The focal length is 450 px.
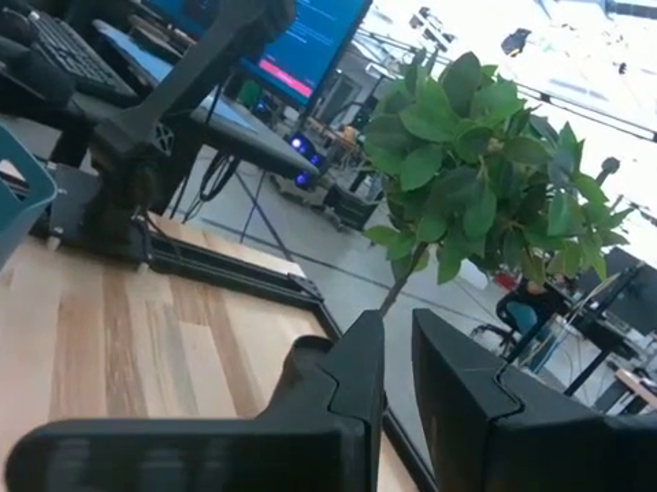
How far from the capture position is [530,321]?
317.1 centimetres

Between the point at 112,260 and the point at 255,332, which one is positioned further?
the point at 255,332

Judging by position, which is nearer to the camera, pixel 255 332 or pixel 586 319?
pixel 255 332

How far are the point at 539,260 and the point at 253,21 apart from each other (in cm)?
44.1

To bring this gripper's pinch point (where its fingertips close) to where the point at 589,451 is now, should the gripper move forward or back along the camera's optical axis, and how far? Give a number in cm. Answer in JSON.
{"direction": "back", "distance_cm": 6.9}

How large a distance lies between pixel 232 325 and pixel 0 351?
27.6cm

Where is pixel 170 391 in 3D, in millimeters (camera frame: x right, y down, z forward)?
(-159, 148, 457)

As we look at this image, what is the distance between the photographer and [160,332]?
0.528 metres

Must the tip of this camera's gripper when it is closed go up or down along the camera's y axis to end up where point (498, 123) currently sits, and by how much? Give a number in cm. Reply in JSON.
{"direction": "up", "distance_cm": 10.0}

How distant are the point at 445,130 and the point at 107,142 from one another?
0.426m

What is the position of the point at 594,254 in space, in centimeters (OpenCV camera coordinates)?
(20.7, 0.7, 33.1)

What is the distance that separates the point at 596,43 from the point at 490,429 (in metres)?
5.439

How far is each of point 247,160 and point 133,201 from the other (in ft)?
1.959

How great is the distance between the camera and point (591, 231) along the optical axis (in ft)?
1.073

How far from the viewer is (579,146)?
31.2 centimetres

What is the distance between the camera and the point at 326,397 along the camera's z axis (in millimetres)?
63

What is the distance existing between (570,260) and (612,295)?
2945 mm

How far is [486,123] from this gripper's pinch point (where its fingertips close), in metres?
0.226

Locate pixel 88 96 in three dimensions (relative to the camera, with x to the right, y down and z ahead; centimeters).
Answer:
(-46.2, -28.9, 88.1)

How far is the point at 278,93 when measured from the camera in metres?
0.995

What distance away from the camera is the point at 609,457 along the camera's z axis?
0.036m

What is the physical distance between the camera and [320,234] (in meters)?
4.605

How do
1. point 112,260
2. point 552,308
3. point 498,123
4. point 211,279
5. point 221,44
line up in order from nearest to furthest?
point 498,123
point 221,44
point 112,260
point 211,279
point 552,308

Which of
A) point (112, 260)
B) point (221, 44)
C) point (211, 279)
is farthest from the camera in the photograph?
point (211, 279)

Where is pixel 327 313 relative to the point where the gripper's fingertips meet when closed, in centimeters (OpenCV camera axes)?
(-1.7, 10.3, 69.3)

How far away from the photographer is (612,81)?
14.072ft

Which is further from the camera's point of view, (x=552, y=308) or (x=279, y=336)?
(x=552, y=308)
